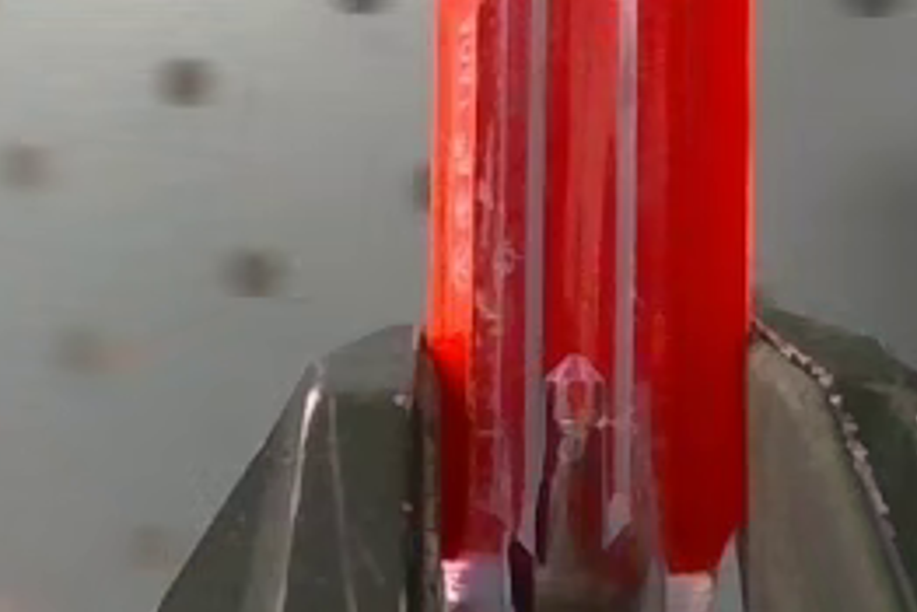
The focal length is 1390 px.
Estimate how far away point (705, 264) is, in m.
0.096
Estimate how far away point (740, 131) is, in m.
0.098
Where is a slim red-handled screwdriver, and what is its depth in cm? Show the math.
Location: (589, 155)
Edge pixels: (425, 333), (747, 337)
Size in pixels = √((747 - 425)² + (337 - 333)²) = 322 px
Actual size ≈ 2.3 cm
Depth = focal length × actual size / size in pixels = 1390 × 2.3 / 322 = 9.9 cm
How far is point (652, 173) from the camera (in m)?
0.094
